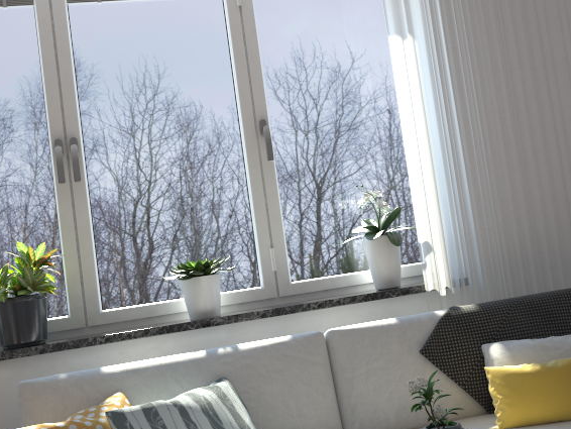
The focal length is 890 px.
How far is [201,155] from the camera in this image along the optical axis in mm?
3775

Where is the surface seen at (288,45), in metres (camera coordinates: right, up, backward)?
(0.01, 0.73, -3.88)

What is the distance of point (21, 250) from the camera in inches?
136

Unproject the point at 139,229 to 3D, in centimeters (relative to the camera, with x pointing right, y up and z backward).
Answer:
(-58, -6, -371)

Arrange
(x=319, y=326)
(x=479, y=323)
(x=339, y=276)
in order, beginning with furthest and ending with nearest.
1. (x=339, y=276)
2. (x=319, y=326)
3. (x=479, y=323)

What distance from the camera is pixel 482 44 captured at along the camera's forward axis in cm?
371

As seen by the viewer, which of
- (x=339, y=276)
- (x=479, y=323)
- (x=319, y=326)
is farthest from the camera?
(x=339, y=276)

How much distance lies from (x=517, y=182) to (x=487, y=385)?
0.93 metres

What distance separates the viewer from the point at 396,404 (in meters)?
3.15

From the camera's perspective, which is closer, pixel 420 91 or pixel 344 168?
pixel 420 91

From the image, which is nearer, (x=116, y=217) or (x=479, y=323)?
(x=479, y=323)

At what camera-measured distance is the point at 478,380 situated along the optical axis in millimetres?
3204

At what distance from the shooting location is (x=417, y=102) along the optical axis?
361 centimetres

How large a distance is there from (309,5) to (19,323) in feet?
5.81

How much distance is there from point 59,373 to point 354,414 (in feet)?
3.55

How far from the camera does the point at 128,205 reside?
3707mm

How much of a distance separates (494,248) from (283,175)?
3.09 feet

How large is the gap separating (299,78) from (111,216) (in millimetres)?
981

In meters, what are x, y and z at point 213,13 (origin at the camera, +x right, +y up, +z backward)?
(-0.31, 0.86, -3.83)

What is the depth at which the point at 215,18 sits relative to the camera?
3832 mm

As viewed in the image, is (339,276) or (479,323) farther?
(339,276)

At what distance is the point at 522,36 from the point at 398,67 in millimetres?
579

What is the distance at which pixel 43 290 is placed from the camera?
3446 mm
